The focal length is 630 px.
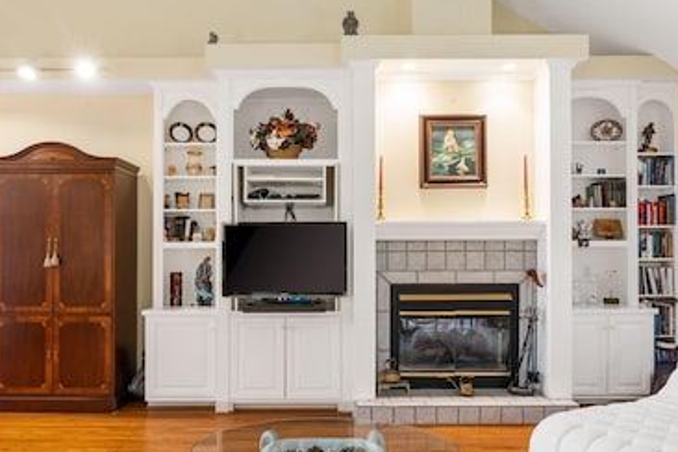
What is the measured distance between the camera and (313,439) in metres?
2.91

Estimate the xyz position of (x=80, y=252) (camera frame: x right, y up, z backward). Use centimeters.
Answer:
(-204, -21, -486)

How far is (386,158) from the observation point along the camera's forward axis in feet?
16.8

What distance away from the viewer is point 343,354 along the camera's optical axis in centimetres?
480

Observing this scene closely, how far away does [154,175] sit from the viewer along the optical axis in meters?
5.06

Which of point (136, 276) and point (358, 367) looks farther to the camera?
point (136, 276)

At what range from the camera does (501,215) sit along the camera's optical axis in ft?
16.9

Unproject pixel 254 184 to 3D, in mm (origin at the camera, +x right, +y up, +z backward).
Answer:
(-688, 337, -5066)

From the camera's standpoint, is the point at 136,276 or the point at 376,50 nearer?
the point at 376,50

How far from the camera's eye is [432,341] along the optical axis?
5052mm

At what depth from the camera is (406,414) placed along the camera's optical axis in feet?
14.8

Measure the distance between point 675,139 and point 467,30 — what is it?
2.01 meters

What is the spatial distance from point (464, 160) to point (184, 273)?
8.23 feet

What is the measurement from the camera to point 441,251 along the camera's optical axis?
5126mm

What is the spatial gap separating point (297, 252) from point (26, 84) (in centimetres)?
275

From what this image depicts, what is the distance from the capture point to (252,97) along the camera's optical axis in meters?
5.30

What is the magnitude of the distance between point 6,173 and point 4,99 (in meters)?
1.08

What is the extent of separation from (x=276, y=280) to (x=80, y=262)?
1577 mm

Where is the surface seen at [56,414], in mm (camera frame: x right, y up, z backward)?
(-2193, -1458, -4749)

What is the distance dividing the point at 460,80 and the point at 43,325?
3.84 m
